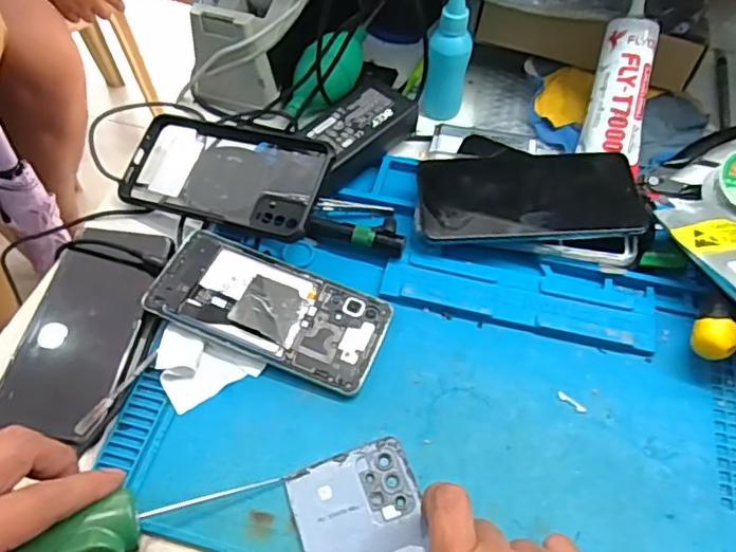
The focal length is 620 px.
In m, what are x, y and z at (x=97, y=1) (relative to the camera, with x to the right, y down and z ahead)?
(-0.451, -0.458, 1.030)

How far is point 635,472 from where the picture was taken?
1.218 ft

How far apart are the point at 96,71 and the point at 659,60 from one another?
1.527 meters

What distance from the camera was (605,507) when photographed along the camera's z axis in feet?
1.180

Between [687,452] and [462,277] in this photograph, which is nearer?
[687,452]

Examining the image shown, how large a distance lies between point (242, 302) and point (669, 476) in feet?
0.940

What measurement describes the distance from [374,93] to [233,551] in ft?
1.160

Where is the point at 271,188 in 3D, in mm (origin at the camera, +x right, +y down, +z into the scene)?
(-72, -65, 459)

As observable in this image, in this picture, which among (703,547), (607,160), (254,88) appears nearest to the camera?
(703,547)

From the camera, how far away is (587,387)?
40.1 cm

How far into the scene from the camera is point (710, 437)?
1.265 feet

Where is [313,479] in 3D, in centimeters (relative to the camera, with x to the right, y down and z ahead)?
(-3.2, 12.0, 36.3)

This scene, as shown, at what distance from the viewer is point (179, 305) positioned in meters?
0.414

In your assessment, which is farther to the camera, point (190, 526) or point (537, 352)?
point (537, 352)

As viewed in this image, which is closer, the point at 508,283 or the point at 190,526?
the point at 190,526

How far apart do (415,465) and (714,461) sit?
0.601ft

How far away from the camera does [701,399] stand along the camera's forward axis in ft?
1.310

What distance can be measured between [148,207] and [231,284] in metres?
0.118

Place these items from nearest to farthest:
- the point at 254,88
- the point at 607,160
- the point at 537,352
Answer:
the point at 537,352 < the point at 607,160 < the point at 254,88

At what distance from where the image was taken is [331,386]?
1.293ft

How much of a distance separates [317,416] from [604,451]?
0.584 ft

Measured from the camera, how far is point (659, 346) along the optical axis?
419 mm

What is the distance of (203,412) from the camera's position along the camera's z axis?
388mm
